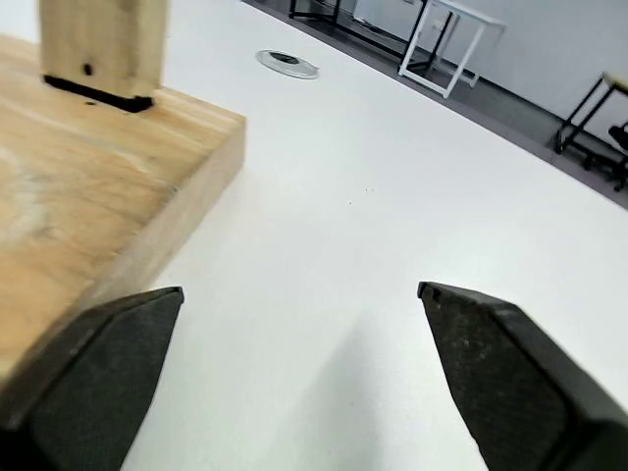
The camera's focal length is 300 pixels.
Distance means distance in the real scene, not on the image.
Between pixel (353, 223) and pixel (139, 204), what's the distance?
Roughly 108 millimeters
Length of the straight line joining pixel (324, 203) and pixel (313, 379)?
Roughly 102 millimeters
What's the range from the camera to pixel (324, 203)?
Roughly 175 millimeters
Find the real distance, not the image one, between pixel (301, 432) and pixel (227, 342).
Roughly 39 millimeters
